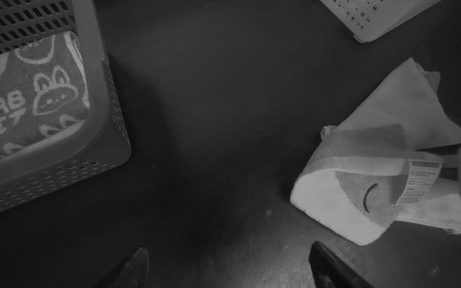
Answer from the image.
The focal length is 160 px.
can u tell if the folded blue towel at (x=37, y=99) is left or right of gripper Left.
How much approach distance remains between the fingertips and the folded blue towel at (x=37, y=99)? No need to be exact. About 12 centimetres.
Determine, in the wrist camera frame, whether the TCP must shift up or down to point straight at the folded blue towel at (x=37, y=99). Up.
